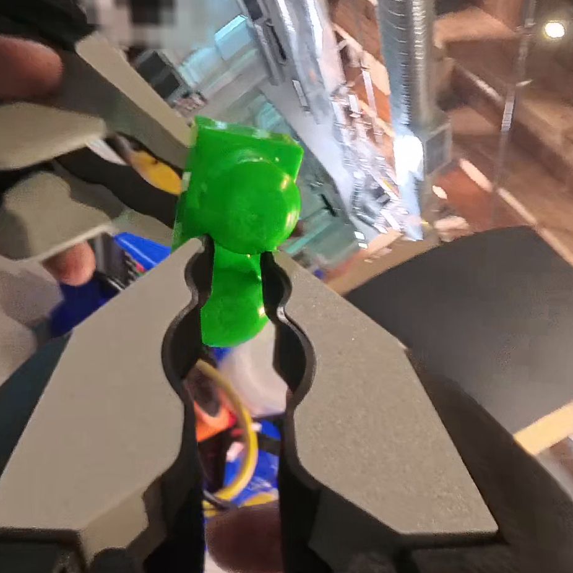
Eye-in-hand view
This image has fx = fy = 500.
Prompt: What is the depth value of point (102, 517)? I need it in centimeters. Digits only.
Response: 6.2

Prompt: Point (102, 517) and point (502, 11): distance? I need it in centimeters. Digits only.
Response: 481.2

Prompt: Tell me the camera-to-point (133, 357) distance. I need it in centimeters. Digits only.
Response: 8.8

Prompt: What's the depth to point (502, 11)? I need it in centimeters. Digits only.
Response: 405.5

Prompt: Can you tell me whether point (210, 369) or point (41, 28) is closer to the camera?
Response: point (41, 28)

